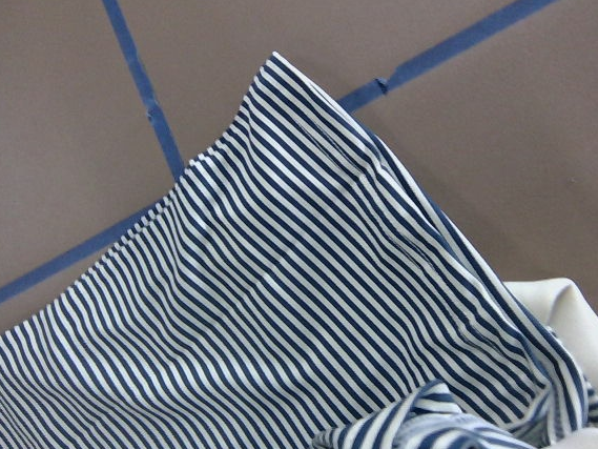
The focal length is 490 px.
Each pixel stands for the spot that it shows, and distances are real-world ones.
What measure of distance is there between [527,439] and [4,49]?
39.2 centimetres

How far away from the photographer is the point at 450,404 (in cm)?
20.6

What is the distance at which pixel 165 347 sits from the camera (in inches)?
11.16

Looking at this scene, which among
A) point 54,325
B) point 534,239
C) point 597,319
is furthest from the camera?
point 54,325

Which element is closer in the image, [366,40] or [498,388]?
[498,388]

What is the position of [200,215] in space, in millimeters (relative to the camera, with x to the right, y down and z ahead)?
(-55, -5, 275)

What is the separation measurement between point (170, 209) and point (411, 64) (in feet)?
0.51

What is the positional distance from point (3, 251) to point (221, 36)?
0.664 ft

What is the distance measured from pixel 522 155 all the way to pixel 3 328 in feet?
1.09

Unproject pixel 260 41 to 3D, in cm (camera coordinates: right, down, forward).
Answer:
(-2.2, -10.4, 27.5)

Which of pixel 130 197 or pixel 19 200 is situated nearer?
pixel 130 197

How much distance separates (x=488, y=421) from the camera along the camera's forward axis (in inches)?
8.74

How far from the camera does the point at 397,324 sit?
23.7 cm

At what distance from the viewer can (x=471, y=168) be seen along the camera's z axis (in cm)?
23.5

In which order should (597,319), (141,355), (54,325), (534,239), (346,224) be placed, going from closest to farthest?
(597,319) < (534,239) < (346,224) < (141,355) < (54,325)

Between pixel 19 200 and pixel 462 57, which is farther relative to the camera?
pixel 19 200

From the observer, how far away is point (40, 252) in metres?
0.32

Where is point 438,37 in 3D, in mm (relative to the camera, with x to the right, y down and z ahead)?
(71, -95, 243)

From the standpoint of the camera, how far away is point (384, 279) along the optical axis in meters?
0.24

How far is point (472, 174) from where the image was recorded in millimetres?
234

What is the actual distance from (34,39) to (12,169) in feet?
0.29

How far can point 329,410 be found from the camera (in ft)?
0.81
